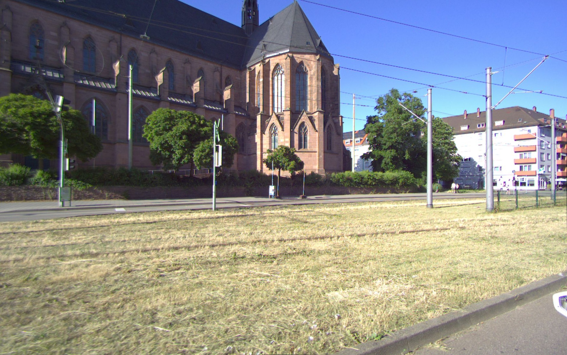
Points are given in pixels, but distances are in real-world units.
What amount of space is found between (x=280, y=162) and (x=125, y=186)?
15540 millimetres

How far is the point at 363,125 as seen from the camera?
163 ft

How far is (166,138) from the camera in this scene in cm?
2543

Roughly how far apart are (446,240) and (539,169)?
87635mm

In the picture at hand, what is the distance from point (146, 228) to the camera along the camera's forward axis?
357 inches

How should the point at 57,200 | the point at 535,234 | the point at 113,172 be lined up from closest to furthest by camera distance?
the point at 535,234 < the point at 57,200 < the point at 113,172

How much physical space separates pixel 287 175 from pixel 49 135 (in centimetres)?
2217

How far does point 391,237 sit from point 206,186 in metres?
24.2

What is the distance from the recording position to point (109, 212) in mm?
13455

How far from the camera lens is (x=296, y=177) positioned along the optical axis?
34.6 metres

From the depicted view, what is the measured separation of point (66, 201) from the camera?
20.9 metres

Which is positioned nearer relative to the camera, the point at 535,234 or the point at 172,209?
the point at 535,234

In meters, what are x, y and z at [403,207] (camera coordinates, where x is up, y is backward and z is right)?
(-1.42, -15.39, 6.25)

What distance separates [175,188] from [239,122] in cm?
2184

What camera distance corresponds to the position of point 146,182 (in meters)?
26.3

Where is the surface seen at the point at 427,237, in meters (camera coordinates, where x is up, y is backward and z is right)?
(-1.40, -7.34, 3.59)

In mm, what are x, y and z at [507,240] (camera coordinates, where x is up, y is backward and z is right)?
(-1382, -6915, 5278)

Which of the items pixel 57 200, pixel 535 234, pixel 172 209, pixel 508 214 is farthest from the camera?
pixel 57 200

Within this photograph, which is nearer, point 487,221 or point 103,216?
point 487,221

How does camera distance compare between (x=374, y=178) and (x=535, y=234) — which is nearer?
(x=535, y=234)

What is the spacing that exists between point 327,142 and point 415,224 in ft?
118

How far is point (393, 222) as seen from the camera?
1008 cm

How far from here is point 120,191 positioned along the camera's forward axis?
83.0 feet
